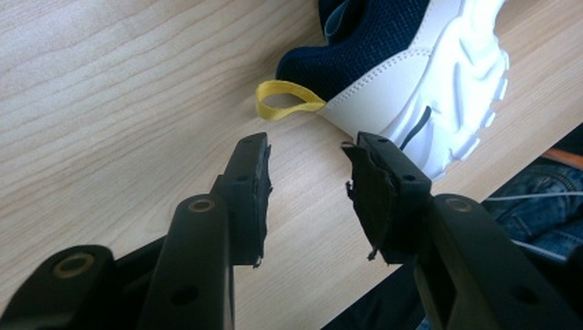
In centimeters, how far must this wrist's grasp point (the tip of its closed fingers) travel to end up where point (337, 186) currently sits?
10.3

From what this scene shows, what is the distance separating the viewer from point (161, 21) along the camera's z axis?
0.578ft

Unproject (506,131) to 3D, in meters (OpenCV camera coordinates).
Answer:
(0.183, -0.028, 0.249)

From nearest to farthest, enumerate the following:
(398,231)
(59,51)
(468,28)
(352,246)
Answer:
(398,231), (468,28), (59,51), (352,246)

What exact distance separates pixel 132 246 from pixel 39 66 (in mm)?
114

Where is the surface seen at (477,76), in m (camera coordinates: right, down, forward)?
(0.094, -0.044, 0.148)

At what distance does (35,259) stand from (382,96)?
21.2cm

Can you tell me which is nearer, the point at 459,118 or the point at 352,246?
the point at 459,118

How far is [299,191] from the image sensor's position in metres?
0.206

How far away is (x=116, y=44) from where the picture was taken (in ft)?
0.562

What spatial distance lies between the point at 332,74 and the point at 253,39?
2.78 inches

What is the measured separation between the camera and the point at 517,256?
5.8cm

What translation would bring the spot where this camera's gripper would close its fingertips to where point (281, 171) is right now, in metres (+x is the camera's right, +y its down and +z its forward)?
(-0.017, -0.002, 0.089)

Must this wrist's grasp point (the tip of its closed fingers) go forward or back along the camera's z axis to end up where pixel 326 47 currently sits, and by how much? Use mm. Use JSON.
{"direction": "forward", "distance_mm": 37}

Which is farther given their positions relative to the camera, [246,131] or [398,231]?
[246,131]

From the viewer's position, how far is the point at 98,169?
174mm

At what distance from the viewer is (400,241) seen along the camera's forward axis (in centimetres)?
8.5

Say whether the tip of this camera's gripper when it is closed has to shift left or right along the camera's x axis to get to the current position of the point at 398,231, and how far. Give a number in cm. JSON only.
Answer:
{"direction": "right", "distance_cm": 2.0}

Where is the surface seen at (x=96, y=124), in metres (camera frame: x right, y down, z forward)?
(-0.112, -0.023, 0.172)

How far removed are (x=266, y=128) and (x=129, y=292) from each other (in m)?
0.143

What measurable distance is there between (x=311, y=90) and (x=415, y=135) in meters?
0.060

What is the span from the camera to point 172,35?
0.178 meters

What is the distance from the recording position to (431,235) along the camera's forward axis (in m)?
0.075

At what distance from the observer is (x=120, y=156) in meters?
0.176

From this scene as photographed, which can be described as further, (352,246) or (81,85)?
(352,246)

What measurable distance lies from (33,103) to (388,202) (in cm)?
19.2

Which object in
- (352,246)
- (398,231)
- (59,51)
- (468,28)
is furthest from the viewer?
(352,246)
